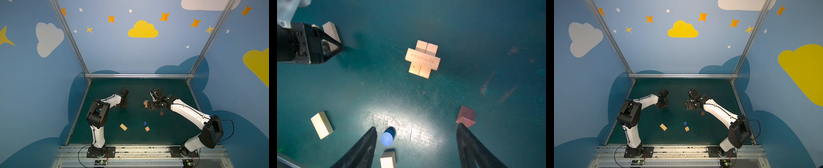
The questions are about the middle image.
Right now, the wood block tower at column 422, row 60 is 14 centimetres from the gripper tips.
